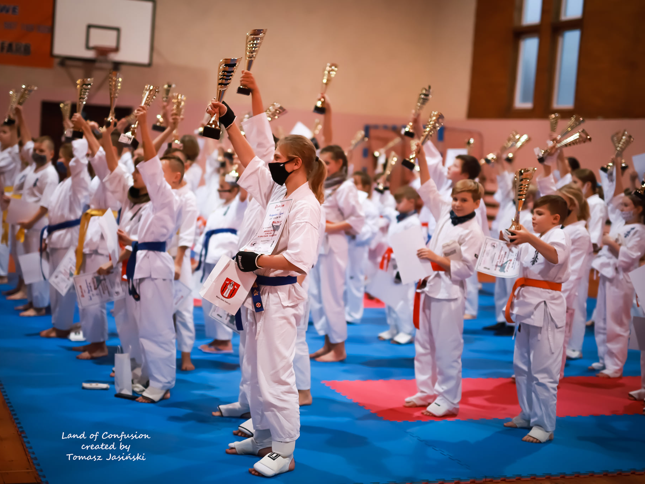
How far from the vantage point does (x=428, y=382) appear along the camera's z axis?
176 inches

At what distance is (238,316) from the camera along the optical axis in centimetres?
334

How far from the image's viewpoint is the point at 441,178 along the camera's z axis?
16.7 feet

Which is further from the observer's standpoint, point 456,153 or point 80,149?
point 456,153

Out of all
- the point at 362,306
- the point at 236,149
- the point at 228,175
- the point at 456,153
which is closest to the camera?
the point at 236,149

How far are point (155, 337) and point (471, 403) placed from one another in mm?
2233

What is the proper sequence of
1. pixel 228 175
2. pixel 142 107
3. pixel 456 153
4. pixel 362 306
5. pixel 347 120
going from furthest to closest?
pixel 347 120, pixel 456 153, pixel 362 306, pixel 228 175, pixel 142 107

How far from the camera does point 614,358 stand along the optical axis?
5716mm

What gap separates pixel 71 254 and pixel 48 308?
169 centimetres

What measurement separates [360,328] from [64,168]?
3.37m

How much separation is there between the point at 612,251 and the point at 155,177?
163 inches

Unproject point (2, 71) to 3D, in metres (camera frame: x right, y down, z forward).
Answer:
(-6.16, -3.28, 12.56)

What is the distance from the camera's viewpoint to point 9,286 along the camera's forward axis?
7.50 metres

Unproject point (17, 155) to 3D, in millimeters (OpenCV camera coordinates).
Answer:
(-3550, -1004, 7599)

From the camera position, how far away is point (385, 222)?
7953 mm

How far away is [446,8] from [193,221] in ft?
39.9

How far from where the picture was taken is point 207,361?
17.4 feet

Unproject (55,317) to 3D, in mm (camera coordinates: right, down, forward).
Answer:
(-2269, 639, 5554)

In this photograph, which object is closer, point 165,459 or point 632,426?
point 165,459

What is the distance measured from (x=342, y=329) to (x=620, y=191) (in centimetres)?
302

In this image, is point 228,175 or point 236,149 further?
point 228,175

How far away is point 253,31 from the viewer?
3348 mm

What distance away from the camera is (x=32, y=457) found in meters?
3.16
